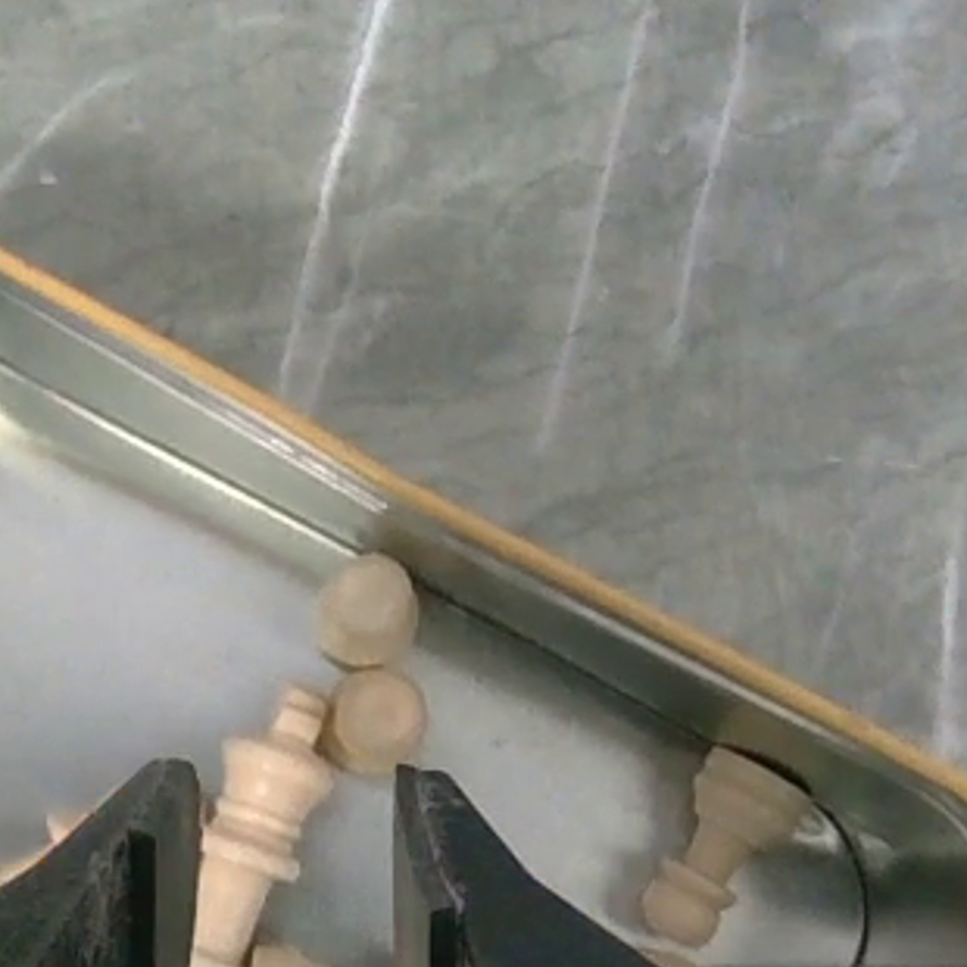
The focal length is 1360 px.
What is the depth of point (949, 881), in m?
0.173
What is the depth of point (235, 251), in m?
0.224
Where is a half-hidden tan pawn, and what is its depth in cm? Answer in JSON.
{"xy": [747, 803], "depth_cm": 18.8}
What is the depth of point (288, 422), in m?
0.161
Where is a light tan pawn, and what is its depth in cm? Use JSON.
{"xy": [372, 609], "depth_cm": 18.7}
